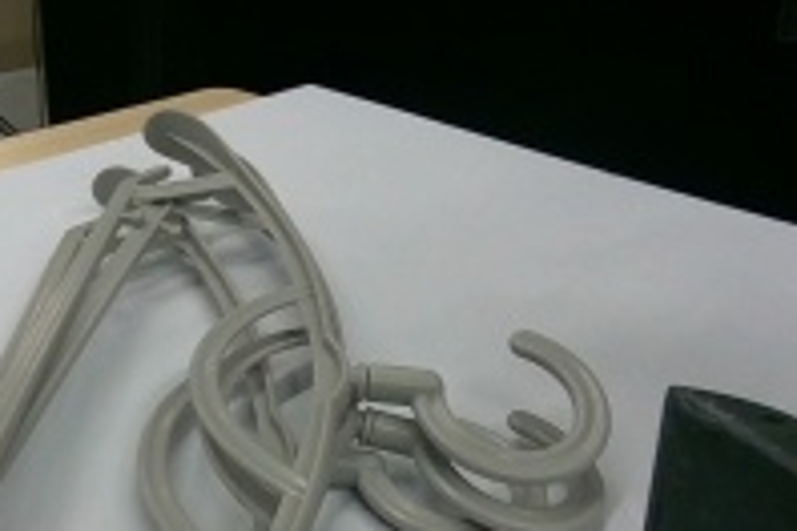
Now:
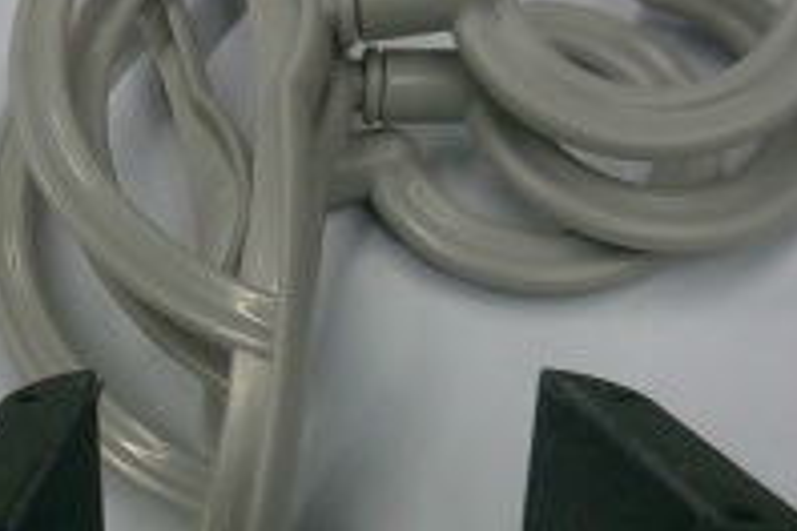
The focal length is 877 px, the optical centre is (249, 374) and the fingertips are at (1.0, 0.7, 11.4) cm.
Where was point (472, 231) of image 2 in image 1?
[410, 508]
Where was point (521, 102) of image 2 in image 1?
[442, 443]
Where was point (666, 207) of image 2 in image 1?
[516, 512]
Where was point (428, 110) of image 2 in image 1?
[395, 444]
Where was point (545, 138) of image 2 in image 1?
[454, 469]
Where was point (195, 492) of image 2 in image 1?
out of view
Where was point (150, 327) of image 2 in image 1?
[234, 490]
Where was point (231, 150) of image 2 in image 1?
[286, 443]
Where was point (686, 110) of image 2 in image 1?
[527, 462]
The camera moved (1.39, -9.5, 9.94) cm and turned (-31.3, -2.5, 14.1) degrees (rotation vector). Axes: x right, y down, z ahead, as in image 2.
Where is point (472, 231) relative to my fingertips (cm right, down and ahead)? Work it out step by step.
In image 1: (410, 508)
Lens distortion: small
With the camera's turn undone = (410, 508) rotated by (31.3, 2.5, -14.1) degrees = (433, -43)
Disparity in y = -43 - 231 = -274 px
Pixels from centre = -43 - 374 = -417 px
Depth = (focal length * move down - pixels from centre * move ahead) / disparity = (877 * (-9.5) - (-417) * 9.94) / (-274) = (-8331.5 - (-4144.98)) / (-274) = -4186.52 / (-274) = 15.3 cm
Right of the camera = (x - centre x) * depth / focal length = (472 - 249) * 15.3 / 877 = 3.9 cm
Down from the camera = (y - centre y) * depth / focal length = (231 - 374) * 15.3 / 877 = -2.5 cm
Offset = (right, down, depth) - fingertips = (3.9, -2.5, 15.3) - (1.0, 0.7, 11.4) = (2.9, -3.2, 3.9) cm
Between the fingers? no
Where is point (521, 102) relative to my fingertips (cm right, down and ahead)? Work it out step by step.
In image 1: (442, 443)
Lens distortion: small
With the camera's turn undone = (442, 443) rotated by (31.3, 2.5, -14.1) degrees = (459, -132)
Disparity in y = -132 - 102 = -234 px
Pixels from centre = -132 - 374 = -506 px
Depth = (focal length * move down - pixels from centre * move ahead) / disparity = (877 * (-9.5) - (-506) * 9.94) / (-234) = (-8331.5 - (-5029.64)) / (-234) = -3301.86 / (-234) = 14.1 cm
Right of the camera = (x - centre x) * depth / focal length = (521 - 249) * 14.1 / 877 = 4.4 cm
Down from the camera = (y - centre y) * depth / focal length = (102 - 374) * 14.1 / 877 = -4.4 cm
Offset = (right, down, depth) - fingertips = (4.4, -4.4, 14.1) - (1.0, 0.7, 11.4) = (3.4, -5.1, 2.7) cm
Between the fingers? no
